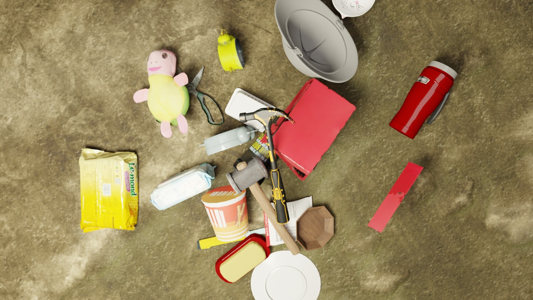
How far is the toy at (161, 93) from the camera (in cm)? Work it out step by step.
Edges: (165, 49), (165, 137)
Actual size across the line of sight: about 23.5 cm
Size in the image = 137 - 49 = 88 px
Focal length: about 380 px
Depth = focal length * actual size / size in the image = 380 * 23.5 / 88 = 101.5 cm
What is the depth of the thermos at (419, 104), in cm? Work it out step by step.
Edges: (446, 65), (404, 135)
Actual size across the line of sight: about 21.8 cm
Size in the image = sqrt((446 - 404)^2 + (135 - 65)^2) = 82 px
Depth = focal length * actual size / size in the image = 380 * 21.8 / 82 = 101.0 cm
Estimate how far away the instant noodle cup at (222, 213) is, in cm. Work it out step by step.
Edges: (225, 185), (225, 241)
Actual size across the line of sight: about 15.7 cm
Size in the image = 241 - 185 = 56 px
Depth = focal length * actual size / size in the image = 380 * 15.7 / 56 = 106.5 cm
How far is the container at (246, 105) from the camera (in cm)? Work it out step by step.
Edges: (225, 108), (264, 128)
Actual size across the line of sight: about 12.2 cm
Size in the image = sqrt((264 - 225)^2 + (128 - 108)^2) = 44 px
Depth = focal length * actual size / size in the image = 380 * 12.2 / 44 = 105.4 cm
